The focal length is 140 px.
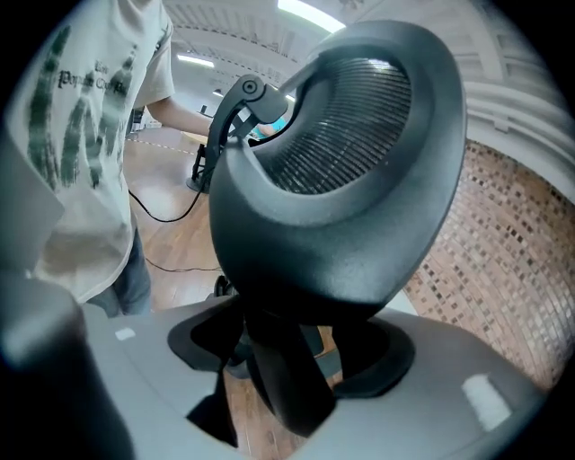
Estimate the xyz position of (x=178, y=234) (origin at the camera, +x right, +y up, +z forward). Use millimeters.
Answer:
(-1065, -46, 1086)

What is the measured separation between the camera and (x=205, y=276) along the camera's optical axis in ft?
3.241

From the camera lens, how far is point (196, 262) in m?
1.017

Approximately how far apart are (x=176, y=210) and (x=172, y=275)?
802 millimetres

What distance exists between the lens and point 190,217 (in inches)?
51.53

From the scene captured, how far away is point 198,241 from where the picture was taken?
3.853ft

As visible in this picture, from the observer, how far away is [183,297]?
77.5cm

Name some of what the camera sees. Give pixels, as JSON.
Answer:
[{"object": "backrest", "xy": [341, 180]}]

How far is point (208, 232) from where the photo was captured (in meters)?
1.324

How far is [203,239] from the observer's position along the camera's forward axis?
48.32 inches

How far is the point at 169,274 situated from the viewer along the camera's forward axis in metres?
0.823

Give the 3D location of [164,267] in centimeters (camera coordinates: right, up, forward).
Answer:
(-98.5, -29.4, 82.8)
